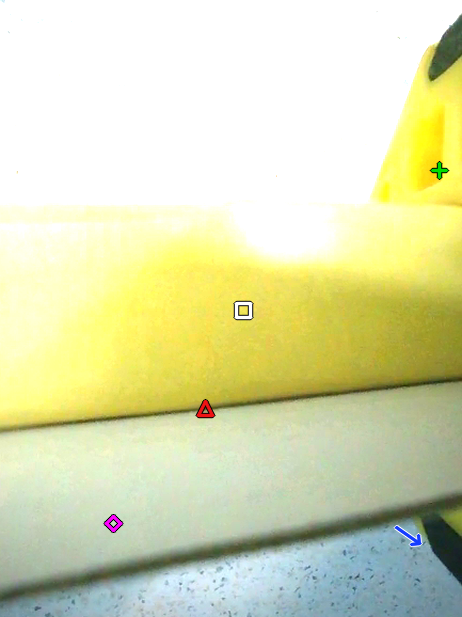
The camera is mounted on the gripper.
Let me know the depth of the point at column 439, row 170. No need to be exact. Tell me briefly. Approximately 70 mm.
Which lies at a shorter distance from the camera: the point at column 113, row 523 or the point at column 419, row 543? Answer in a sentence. The point at column 113, row 523 sits closer.
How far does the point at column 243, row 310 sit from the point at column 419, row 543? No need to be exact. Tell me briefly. Estimated: 251 mm.
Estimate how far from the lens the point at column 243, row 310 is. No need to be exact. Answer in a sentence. It's roughly 53 mm from the lens.
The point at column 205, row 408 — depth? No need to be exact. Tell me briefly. About 52 mm.
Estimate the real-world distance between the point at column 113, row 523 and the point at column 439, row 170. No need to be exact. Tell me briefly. ~71 mm
